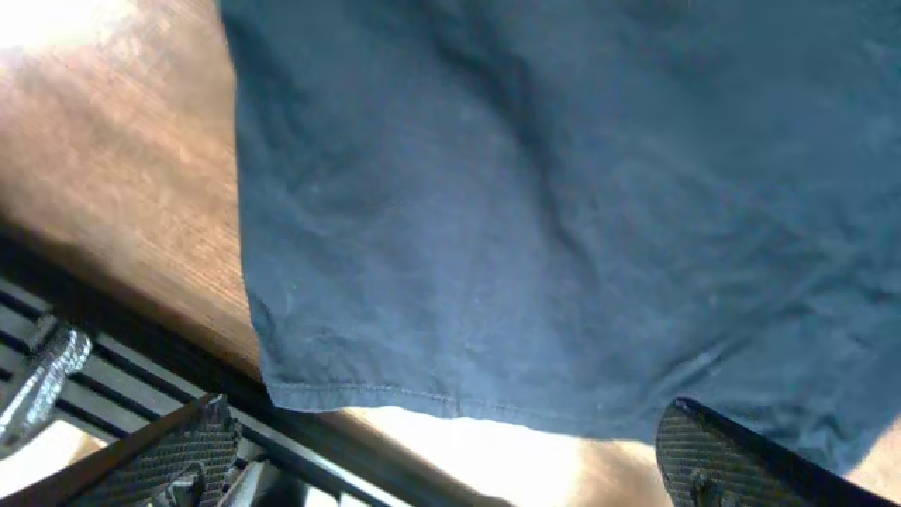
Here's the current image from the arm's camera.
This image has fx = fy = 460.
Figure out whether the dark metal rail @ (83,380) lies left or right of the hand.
left
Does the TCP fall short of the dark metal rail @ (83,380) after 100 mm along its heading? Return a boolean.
false
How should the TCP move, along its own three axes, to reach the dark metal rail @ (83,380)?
left by 162 mm / down by 65 mm / forward by 86 mm
